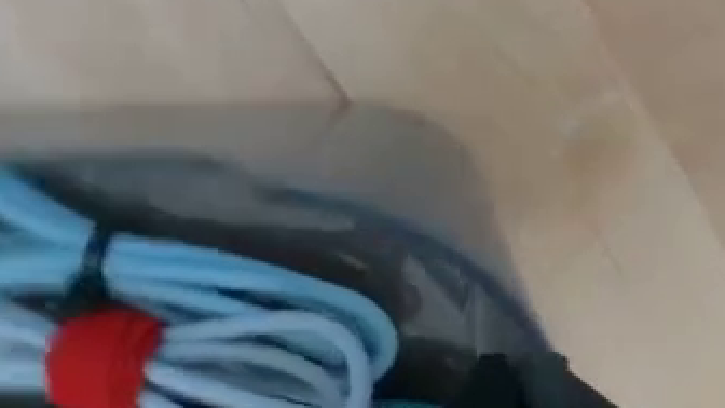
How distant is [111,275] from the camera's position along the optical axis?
0.142m

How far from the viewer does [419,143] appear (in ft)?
0.470

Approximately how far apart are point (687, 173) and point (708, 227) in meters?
0.013

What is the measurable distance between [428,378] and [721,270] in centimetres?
7.0

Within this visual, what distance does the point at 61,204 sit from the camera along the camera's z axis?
0.159m

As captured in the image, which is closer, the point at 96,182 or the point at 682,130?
the point at 682,130

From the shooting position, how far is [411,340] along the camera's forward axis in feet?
0.514

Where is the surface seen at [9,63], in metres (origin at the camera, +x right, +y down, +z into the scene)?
(-0.069, -0.027, 0.151)

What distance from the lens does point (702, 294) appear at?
14.5cm

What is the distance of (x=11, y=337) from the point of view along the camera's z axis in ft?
0.466

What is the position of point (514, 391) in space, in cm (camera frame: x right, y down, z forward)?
(2.0, 2.4, 8.7)

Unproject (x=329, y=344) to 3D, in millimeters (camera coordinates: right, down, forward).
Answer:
(-6, 28, 139)

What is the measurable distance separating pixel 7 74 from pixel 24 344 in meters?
0.054

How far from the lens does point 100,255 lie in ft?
0.468

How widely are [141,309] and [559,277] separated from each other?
0.086 meters

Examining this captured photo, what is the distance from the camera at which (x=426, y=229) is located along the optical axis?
0.488ft

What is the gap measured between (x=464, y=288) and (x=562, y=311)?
23 mm

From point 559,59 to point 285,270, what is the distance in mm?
68

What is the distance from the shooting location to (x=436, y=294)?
0.152 m
